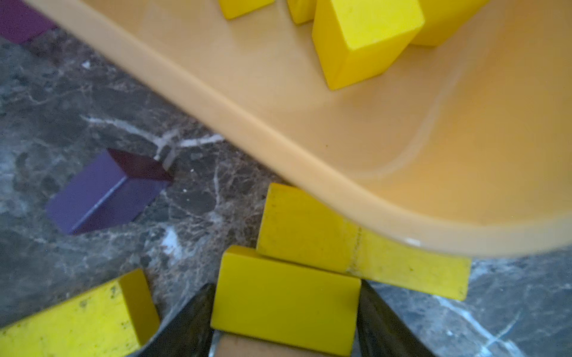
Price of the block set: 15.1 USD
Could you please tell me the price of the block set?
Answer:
15.1 USD
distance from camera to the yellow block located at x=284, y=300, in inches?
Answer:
3.3in.
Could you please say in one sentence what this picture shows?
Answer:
It is a close-up of yellow and purple blocks on a dark, marbled surface, with an orange-tan container holding more yellow blocks and a dark gripper at the bottom edge.
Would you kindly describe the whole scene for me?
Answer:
Yellow and purple blocks lie on a dark grey surface with pale, marble-like veins. A smooth, orange-tan container across the top of the view holds several yellow blocks. At the bottom, the dark fingers of a gripper are on either side of a yellow block.
